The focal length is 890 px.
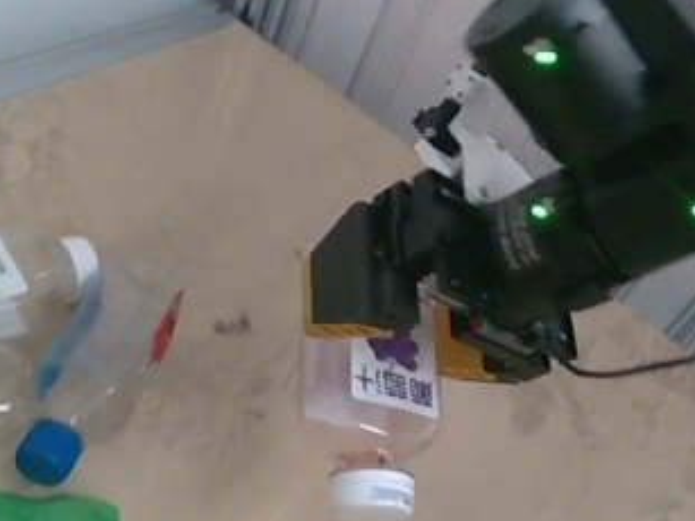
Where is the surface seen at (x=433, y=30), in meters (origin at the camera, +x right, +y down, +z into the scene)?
(0.083, -0.221, 0.871)

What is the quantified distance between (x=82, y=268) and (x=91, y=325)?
0.037 meters

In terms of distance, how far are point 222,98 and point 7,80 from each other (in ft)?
0.602

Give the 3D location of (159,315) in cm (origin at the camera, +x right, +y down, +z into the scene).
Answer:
(-12.3, 3.7, 57.6)

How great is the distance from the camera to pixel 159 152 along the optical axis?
716mm

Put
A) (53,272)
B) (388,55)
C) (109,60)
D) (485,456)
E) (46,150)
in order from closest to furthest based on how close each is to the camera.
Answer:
1. (53,272)
2. (485,456)
3. (46,150)
4. (109,60)
5. (388,55)

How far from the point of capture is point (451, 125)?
0.434m

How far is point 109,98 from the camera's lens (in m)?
0.745

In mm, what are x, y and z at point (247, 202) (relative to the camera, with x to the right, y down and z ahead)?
(-80, -46, 710)

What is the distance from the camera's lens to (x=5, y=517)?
0.394 meters

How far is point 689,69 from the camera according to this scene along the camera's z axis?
1.000 feet

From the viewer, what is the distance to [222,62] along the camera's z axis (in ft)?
2.775

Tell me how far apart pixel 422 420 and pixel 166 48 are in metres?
0.531

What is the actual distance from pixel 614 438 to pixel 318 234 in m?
0.278

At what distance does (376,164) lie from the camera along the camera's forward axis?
81.2 cm

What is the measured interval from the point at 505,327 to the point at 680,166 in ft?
0.344

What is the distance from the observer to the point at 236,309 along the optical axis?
62.1 cm

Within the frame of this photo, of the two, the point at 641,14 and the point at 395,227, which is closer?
the point at 641,14

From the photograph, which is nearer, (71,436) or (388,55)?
(71,436)

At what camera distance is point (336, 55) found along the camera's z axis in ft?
3.091

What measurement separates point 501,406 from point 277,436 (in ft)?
0.594

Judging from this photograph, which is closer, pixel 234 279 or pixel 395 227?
pixel 395 227

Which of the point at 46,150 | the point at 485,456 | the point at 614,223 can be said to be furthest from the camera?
the point at 46,150
